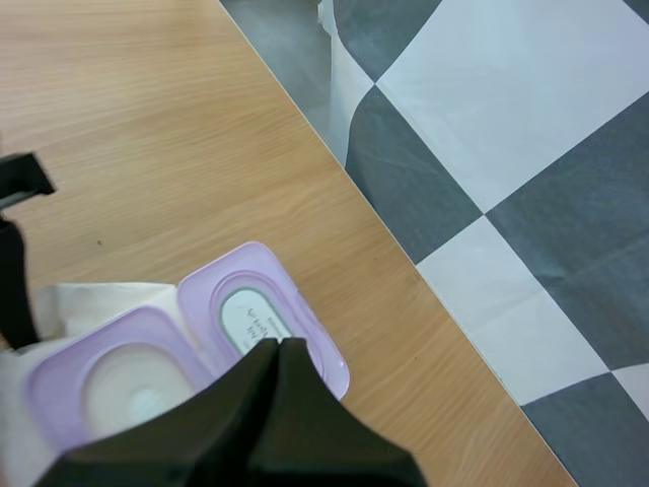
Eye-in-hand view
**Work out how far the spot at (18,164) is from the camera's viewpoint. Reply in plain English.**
The depth of the spot at (18,164) is 164mm.

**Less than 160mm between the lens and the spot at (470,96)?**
nope

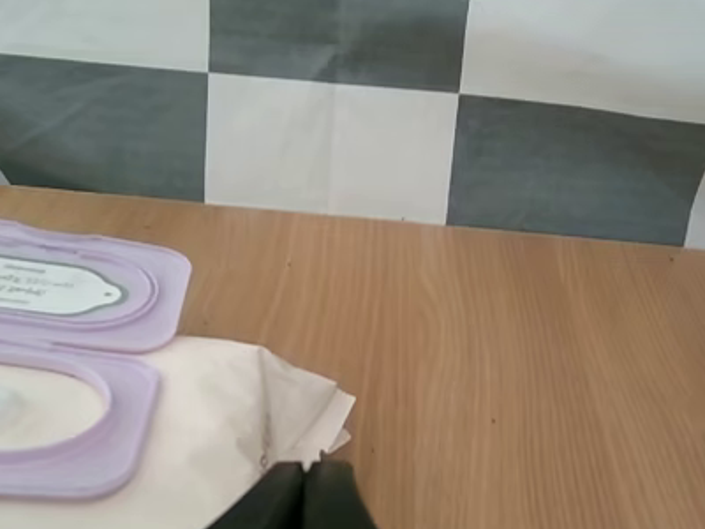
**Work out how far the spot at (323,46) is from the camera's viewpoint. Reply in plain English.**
The depth of the spot at (323,46) is 421mm.

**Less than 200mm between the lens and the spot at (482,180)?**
nope

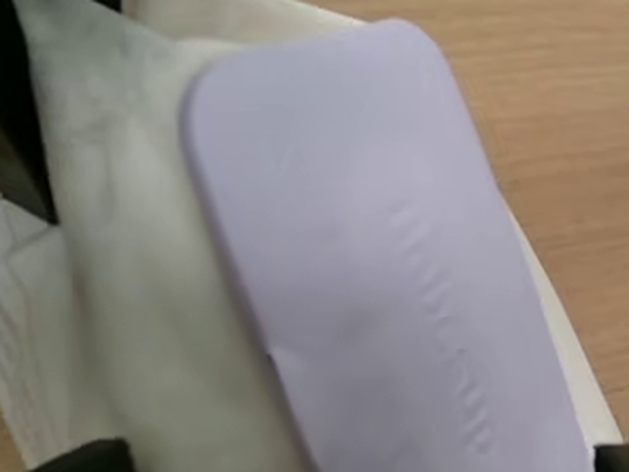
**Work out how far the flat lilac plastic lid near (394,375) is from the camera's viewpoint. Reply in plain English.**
The depth of the flat lilac plastic lid near (394,375) is 130mm.

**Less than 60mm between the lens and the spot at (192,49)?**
nope

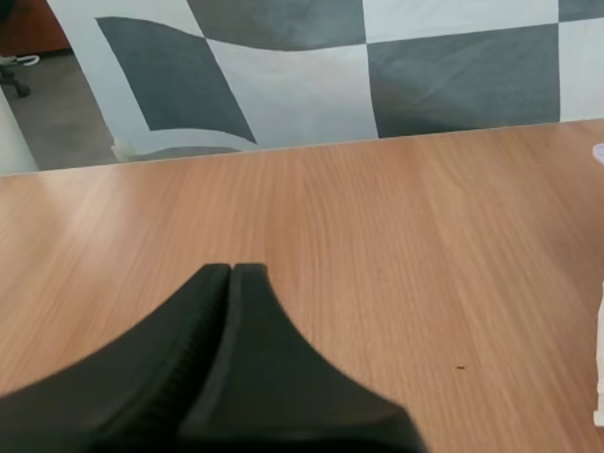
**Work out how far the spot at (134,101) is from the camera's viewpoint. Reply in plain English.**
The depth of the spot at (134,101) is 477mm.

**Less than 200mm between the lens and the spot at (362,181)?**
nope

